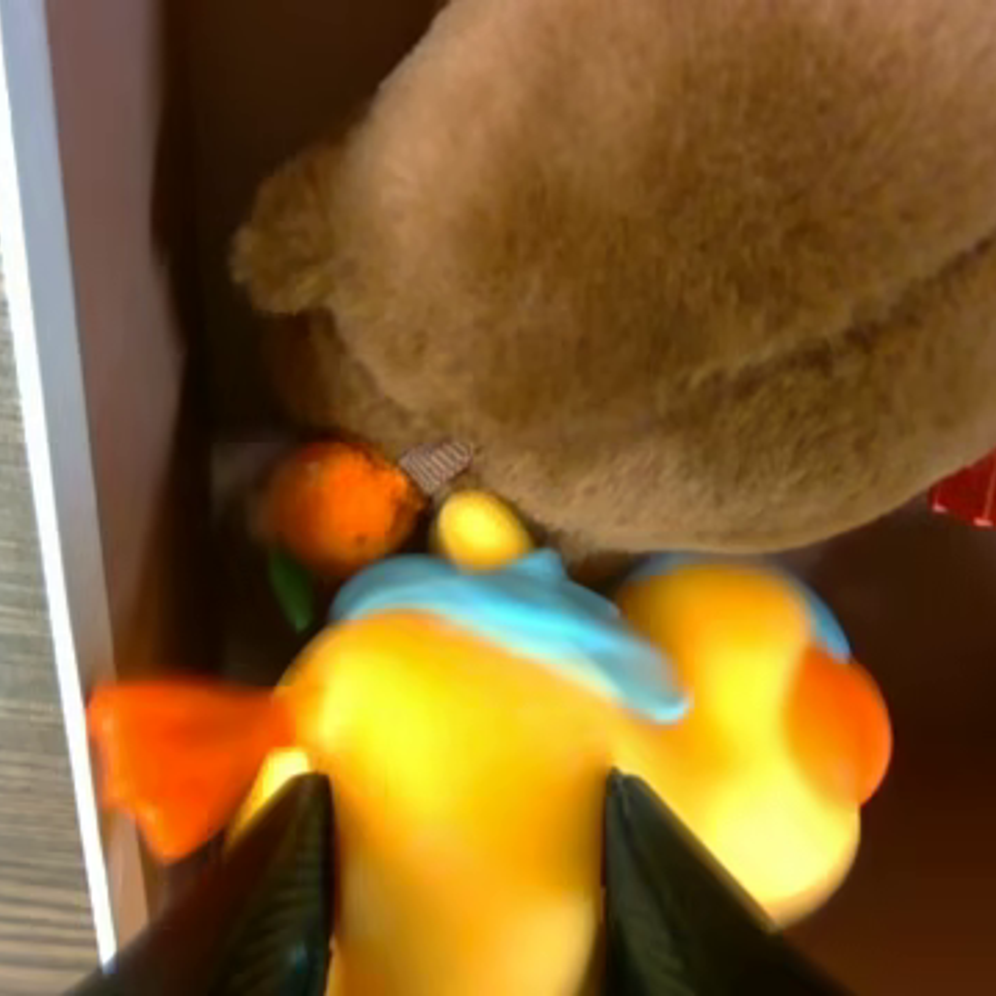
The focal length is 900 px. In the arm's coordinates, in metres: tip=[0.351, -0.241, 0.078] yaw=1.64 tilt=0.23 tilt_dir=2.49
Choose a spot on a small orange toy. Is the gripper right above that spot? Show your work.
Small orange toy: at (347, 502)
Where the gripper would land: (466, 817)
Gap right in the image ≈ -0.011 m
Gap up in the image ≈ 0.022 m
Image right, in the arm's axes = (cos(yaw), sin(yaw)) = (cos(1.64), sin(1.64)) = (-0.069, 0.998)
Image up, in the arm's axes = (-sin(yaw), cos(yaw)) = (-0.998, -0.069)
Move = gap right · image right + gap up · image up = -0.011 · (-0.069, 0.998) + 0.022 · (-0.998, -0.069) = (-0.021, -0.012) m
Target = tip + move = (0.351, -0.241) + (-0.021, -0.012) = (0.330, -0.253) m
Distance to move = √((-0.021)² + (-0.012)²) = 0.024 m
Lined up (within 0.02 m)? 0.024 ≥ 0.02, so no
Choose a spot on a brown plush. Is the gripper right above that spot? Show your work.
Brown plush: at (690, 253)
Where the gripper would land: (466, 817)
Gap right in the image ≈ 0.028 m
Gap up in the image ≈ 0.058 m
Image right, in the arm's axes = (cos(yaw), sin(yaw)) = (cos(1.64), sin(1.64)) = (-0.069, 0.998)
Image up, in the arm's axes = (-sin(yaw), cos(yaw)) = (-0.998, -0.069)
Move = gap right · image right + gap up · image up = 0.028 · (-0.069, 0.998) + 0.058 · (-0.998, -0.069) = (-0.060, 0.024) m
Target = tip + move = (0.351, -0.241) + (-0.060, 0.024) = (0.291, -0.217) m
Distance to move = √((-0.060)² + 0.024²) = 0.065 m
Lined up (within 0.02 m)? 0.065 ≥ 0.02, so no
